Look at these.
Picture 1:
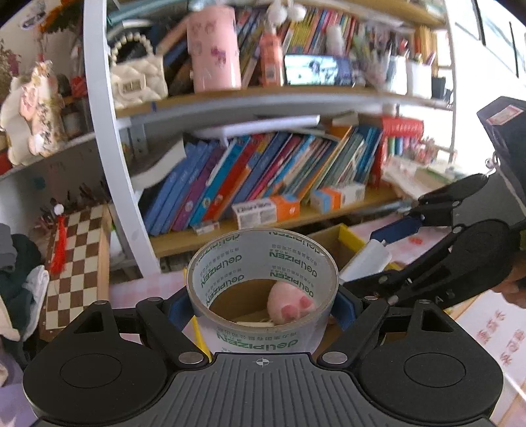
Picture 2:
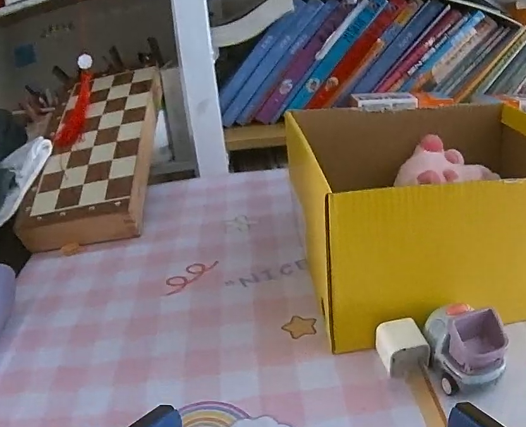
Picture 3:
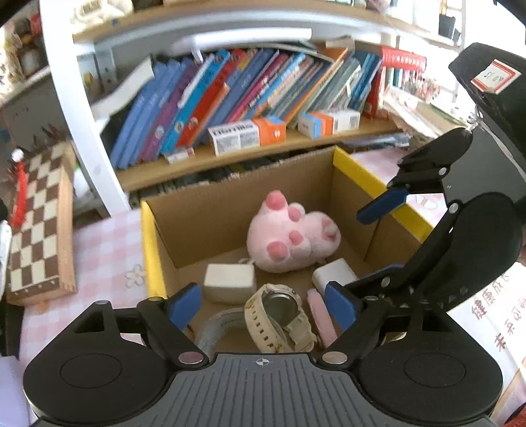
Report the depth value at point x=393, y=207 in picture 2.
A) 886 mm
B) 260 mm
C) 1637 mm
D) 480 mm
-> B
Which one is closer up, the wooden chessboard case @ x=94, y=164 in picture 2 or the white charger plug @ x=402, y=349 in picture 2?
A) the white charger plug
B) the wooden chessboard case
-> A
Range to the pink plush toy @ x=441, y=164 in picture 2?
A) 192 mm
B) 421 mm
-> B
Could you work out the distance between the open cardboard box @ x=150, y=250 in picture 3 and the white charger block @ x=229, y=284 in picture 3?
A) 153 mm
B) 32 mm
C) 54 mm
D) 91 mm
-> D
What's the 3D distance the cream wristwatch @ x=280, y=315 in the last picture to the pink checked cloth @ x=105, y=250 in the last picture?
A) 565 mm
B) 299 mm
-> B
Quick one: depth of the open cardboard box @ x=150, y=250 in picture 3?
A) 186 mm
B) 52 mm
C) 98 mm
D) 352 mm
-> A
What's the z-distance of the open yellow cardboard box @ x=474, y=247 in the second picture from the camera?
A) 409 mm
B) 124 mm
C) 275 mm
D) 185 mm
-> C
